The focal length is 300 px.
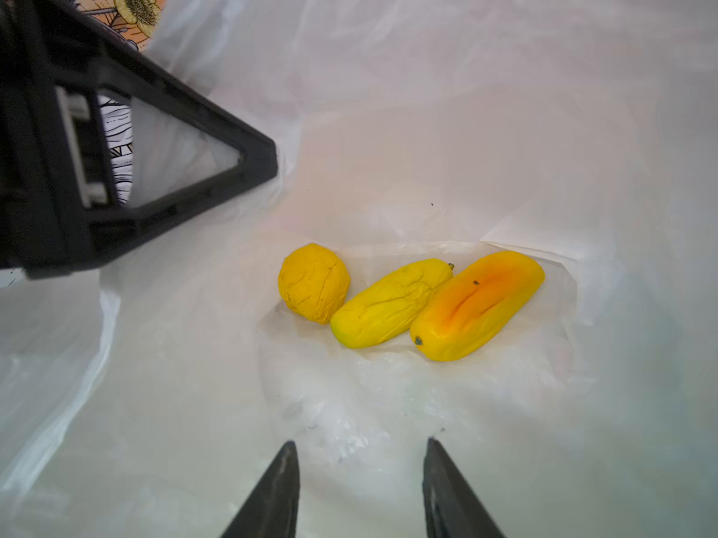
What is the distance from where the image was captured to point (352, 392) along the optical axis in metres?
0.251

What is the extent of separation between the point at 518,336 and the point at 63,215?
0.282 meters

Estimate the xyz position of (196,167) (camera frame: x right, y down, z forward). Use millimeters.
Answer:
(-60, -35, 114)

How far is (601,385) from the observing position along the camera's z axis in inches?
8.51

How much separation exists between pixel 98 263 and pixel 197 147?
5.0 centimetres

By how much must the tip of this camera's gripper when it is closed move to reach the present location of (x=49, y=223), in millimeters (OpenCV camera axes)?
(-84, -66, -11)

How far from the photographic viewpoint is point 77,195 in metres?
0.084

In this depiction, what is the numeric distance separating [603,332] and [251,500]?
281 millimetres

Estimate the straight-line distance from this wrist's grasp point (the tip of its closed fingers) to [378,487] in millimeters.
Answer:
143

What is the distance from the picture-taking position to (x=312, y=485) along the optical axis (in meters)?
0.213

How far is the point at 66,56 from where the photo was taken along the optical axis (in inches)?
3.26

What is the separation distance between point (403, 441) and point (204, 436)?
0.565 feet

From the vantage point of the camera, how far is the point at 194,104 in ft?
0.352

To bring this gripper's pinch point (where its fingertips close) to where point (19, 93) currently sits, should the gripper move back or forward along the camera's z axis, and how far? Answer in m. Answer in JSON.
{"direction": "back", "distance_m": 0.018}

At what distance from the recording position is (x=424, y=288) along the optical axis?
255mm

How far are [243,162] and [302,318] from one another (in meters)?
0.211

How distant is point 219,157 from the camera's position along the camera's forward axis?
0.392 feet

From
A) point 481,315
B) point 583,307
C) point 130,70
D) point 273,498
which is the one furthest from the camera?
point 583,307

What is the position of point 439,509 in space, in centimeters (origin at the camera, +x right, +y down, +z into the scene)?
(2.0, 5.6, 7.2)

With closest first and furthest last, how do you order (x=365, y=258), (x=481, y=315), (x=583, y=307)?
1. (x=481, y=315)
2. (x=583, y=307)
3. (x=365, y=258)

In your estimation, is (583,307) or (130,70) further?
(583,307)

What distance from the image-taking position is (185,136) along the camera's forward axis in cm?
11.0

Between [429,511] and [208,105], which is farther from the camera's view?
[208,105]

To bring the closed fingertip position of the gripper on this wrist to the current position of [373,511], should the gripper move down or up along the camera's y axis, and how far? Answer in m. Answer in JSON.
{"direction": "down", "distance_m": 0.098}

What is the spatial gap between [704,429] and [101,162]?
33.7 centimetres

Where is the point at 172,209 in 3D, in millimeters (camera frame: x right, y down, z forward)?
(-64, -19, 105)

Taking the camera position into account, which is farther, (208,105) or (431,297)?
(431,297)
